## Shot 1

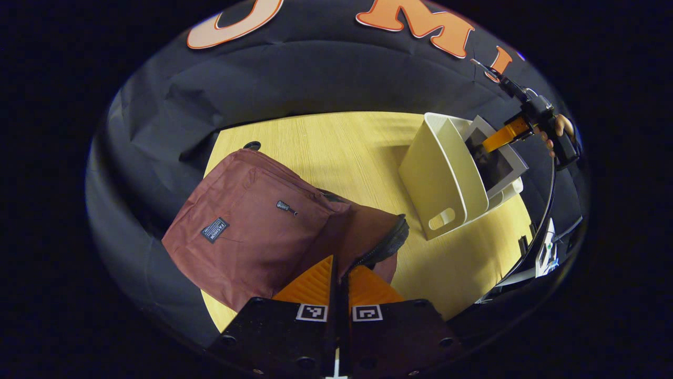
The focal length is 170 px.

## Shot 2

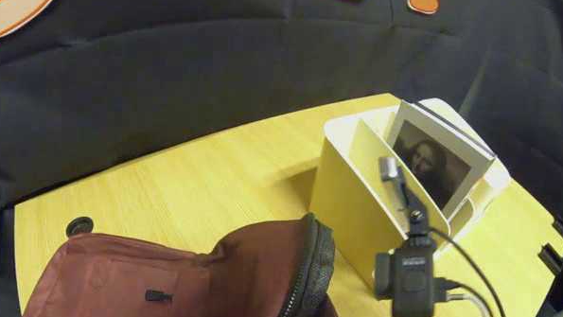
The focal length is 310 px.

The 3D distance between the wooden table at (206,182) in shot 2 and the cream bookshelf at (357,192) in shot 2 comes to 30.9 cm.
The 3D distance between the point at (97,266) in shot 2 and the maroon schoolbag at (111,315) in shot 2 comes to 7.3 cm.
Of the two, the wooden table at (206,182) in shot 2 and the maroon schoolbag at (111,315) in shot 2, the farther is the wooden table.
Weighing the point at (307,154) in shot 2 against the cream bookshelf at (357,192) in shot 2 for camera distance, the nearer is the cream bookshelf at (357,192) in shot 2.
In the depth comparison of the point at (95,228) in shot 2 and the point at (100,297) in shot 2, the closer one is the point at (100,297) in shot 2.
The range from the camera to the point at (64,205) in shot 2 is 48.8 cm.
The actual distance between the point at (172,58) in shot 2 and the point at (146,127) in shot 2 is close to 17.4 cm.
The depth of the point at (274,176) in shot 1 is 29.0 cm.
